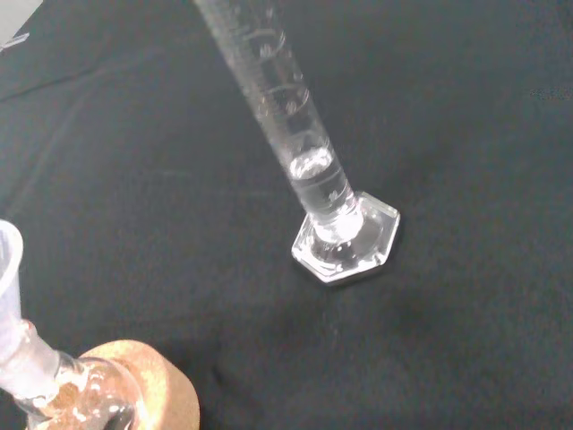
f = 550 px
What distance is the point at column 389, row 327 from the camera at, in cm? 25.9
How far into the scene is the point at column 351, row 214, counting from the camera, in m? 0.291
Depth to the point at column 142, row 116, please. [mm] 492
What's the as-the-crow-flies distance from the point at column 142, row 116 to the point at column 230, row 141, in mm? 123
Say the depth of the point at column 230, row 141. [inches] 16.3
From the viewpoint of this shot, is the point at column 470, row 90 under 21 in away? yes
